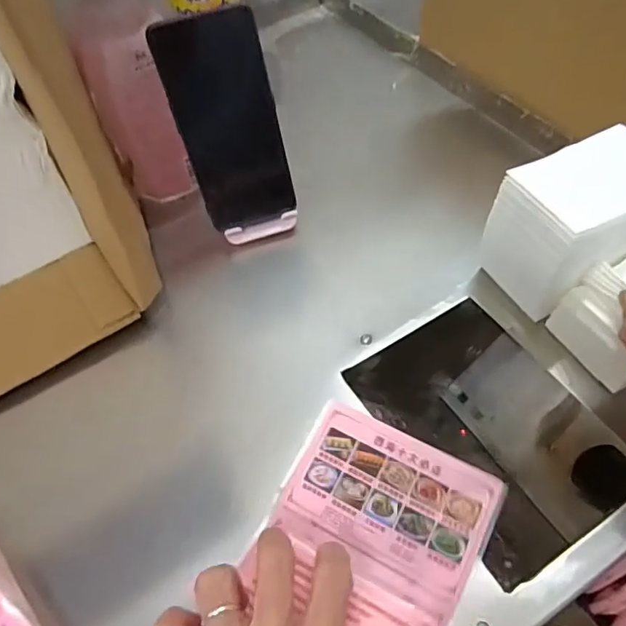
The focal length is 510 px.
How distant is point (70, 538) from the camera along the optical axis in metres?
0.673

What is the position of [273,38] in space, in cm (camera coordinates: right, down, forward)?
(-5.2, -36.3, 68.1)

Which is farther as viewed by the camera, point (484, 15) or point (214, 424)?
point (214, 424)

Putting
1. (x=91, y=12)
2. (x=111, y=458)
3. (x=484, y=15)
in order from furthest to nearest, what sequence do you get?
(x=111, y=458) > (x=484, y=15) > (x=91, y=12)

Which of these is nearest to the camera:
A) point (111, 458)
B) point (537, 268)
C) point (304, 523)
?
point (304, 523)

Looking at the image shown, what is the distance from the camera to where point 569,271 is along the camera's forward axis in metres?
0.332

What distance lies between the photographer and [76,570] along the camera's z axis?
67.7cm

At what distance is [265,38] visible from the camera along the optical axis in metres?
0.682

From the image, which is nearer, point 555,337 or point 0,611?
point 0,611

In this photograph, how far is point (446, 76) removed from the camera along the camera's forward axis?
0.570 m

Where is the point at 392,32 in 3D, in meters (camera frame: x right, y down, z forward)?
(0.096, -0.335, 0.612)

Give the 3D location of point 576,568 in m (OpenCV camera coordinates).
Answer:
(0.151, 0.147, 0.284)

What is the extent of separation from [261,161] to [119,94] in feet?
0.403

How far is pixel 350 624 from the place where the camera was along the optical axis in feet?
0.866

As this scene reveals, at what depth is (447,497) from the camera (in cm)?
30.9

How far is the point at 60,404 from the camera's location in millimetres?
654

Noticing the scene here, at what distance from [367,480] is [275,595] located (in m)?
0.099

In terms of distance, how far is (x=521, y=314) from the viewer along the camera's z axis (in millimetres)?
392

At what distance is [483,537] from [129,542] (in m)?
0.598

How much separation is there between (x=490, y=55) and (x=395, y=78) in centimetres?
12.1

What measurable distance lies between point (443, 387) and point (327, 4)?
54.3 cm

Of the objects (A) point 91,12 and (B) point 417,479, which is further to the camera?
(A) point 91,12

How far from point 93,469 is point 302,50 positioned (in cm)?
61.6
